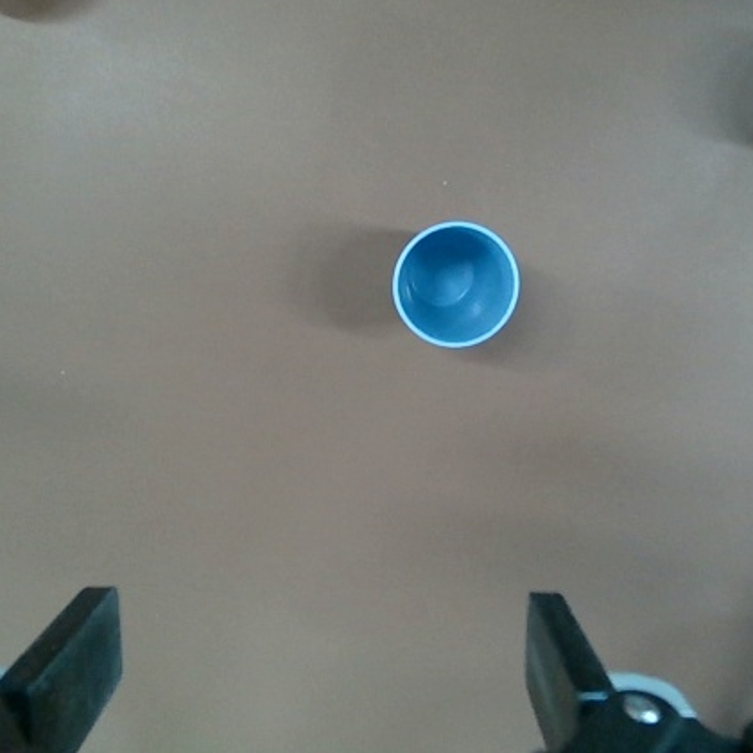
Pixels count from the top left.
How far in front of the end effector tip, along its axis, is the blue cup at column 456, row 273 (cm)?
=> 37.5cm
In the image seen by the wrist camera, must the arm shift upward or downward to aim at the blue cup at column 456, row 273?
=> Up
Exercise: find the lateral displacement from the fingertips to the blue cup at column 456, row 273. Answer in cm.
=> 7.6cm right
